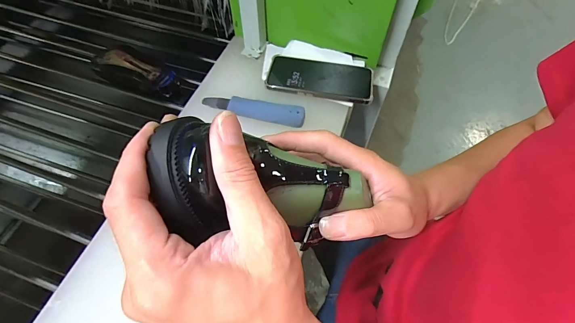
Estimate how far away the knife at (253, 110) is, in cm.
47.0
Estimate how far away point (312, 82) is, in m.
0.50
